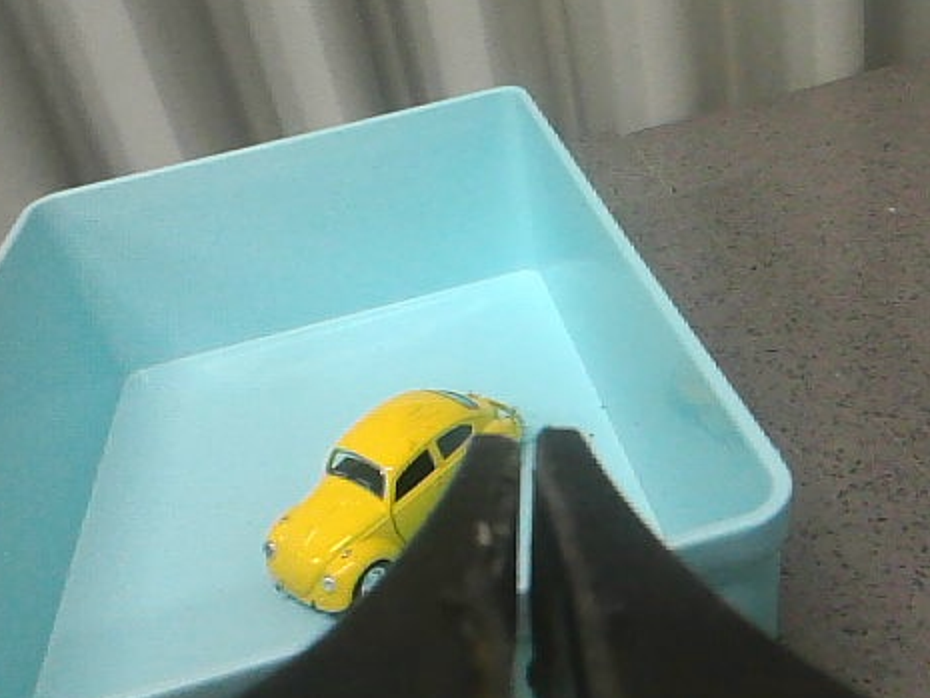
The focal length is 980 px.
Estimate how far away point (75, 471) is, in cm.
42.1
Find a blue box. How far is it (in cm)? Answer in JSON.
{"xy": [145, 381], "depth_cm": 50.3}
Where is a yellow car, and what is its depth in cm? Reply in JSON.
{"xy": [331, 549], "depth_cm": 33.3}
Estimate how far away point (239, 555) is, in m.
0.379
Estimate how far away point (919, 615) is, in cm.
31.1
